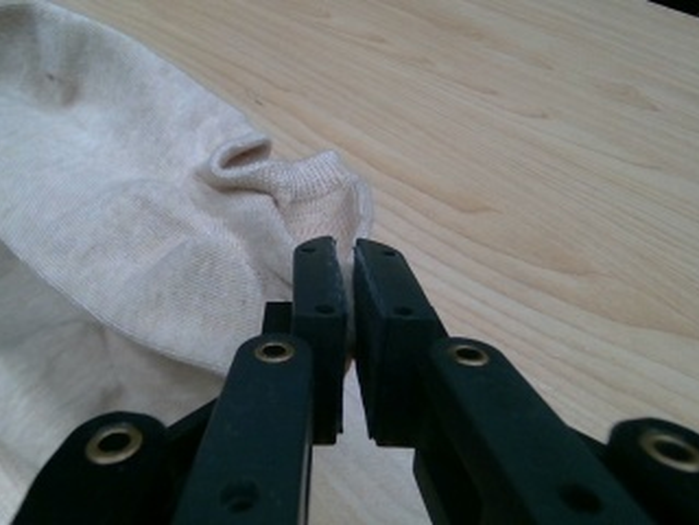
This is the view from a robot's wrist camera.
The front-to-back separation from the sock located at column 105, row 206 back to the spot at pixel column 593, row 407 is 4.2 cm.
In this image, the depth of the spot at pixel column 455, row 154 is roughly 25.3 cm.
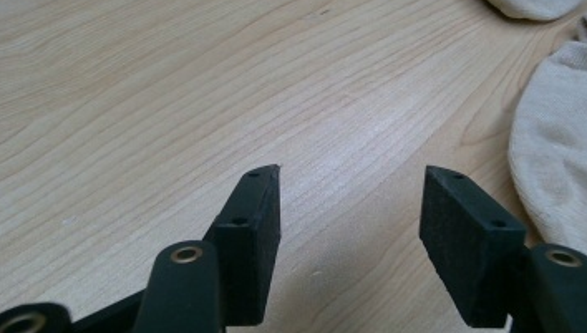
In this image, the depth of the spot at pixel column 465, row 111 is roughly 16.2 cm.
